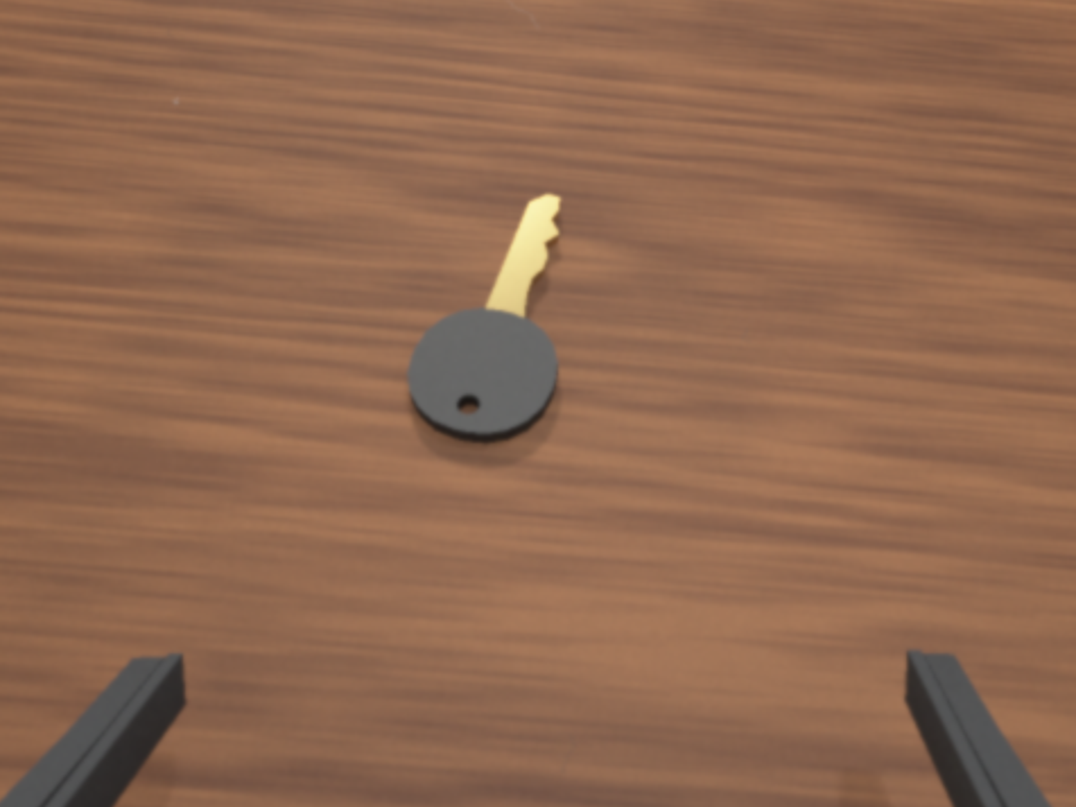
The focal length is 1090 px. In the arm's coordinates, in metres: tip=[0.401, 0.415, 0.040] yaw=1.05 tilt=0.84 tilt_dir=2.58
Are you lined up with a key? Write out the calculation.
Key: pixel (491, 349)
Going straight down, the gripper lands at: (548, 722)
Offset right in the picture ~ -0.013 m
Offset up in the picture ~ 0.061 m
Picture right, in the arm's axes = (cos(yaw), sin(yaw)) = (cos(1.05), sin(1.05)) = (0.498, 0.867)
Picture up, in the arm's axes = (-sin(yaw), cos(yaw)) = (-0.867, 0.498)
Move = offset right * picture right + offset up * picture up = -0.013 * (0.498, 0.867) + 0.061 * (-0.867, 0.498) = (-0.059, 0.019) m
Goal = tip + move = (0.401, 0.415) + (-0.059, 0.019) = (0.342, 0.434) m
Length of the move = sqrt((-0.059)**2 + 0.019**2) = 0.062 m
Lined up (within 0.02 m)? 0.062 >= 0.02, so no
